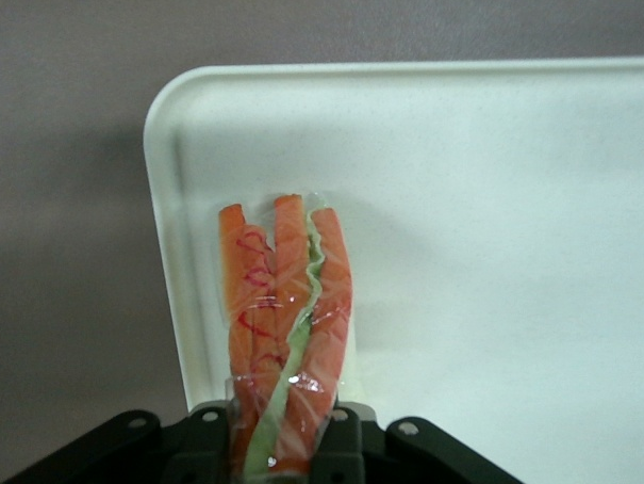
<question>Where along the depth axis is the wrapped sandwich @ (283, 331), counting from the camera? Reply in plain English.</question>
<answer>In this image, the depth of the wrapped sandwich @ (283, 331) is roughly 5.1 in.</answer>
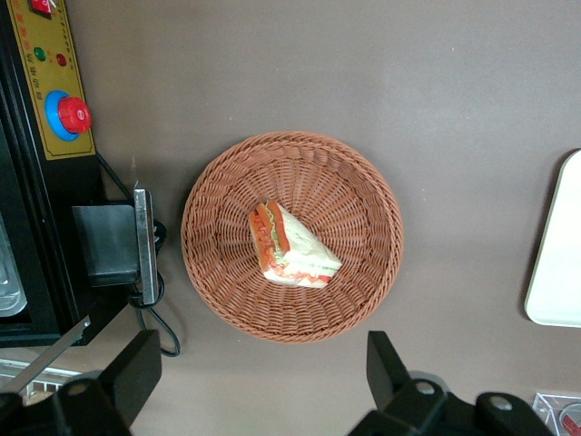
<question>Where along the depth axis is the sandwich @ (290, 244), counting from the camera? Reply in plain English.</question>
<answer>In this image, the depth of the sandwich @ (290, 244) is roughly 15.6 in.</answer>
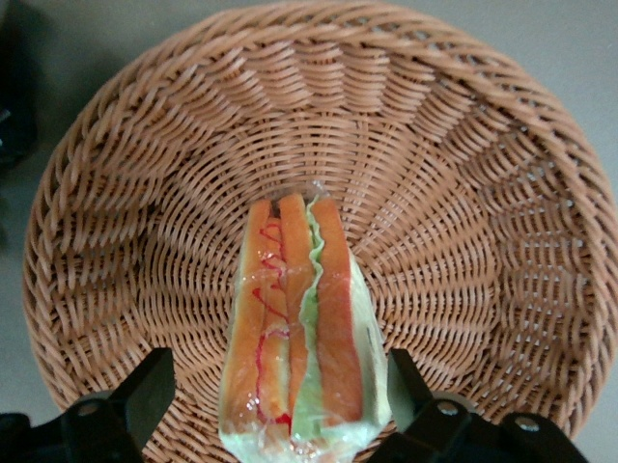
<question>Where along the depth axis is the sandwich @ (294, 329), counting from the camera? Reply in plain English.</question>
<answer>In this image, the depth of the sandwich @ (294, 329) is roughly 5.1 in.</answer>
